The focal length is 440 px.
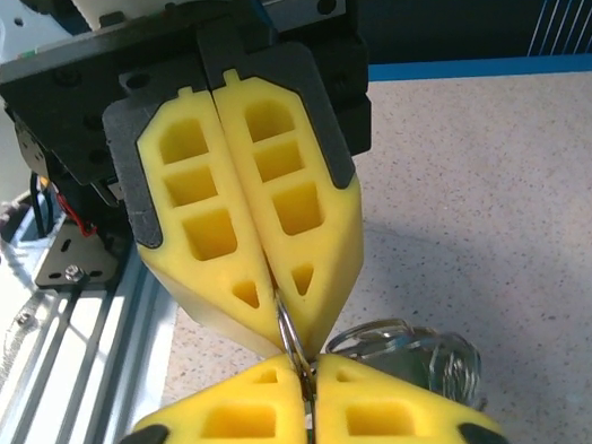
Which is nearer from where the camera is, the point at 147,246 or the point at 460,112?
the point at 147,246

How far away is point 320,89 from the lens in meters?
0.107

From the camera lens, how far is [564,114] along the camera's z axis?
54.3 cm

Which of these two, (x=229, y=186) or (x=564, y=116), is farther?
(x=564, y=116)

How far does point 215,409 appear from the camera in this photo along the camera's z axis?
2.79 inches

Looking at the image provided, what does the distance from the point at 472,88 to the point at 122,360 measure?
53.7cm

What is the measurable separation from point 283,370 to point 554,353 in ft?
1.022

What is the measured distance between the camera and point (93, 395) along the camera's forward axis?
1.029ft

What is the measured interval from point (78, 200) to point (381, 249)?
270mm

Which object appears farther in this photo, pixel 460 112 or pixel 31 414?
pixel 460 112

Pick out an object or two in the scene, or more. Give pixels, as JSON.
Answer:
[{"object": "thin keyring", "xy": [288, 333]}]

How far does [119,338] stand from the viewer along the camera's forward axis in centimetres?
34.8

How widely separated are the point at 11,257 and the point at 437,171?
42.8 cm

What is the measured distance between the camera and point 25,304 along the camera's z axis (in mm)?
368

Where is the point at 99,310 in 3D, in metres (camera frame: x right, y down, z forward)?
(-0.160, 0.072, 0.363)

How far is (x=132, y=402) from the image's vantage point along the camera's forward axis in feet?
1.023

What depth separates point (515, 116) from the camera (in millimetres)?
543

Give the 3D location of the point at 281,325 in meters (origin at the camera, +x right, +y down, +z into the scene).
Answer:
(-0.003, 0.021, 0.090)
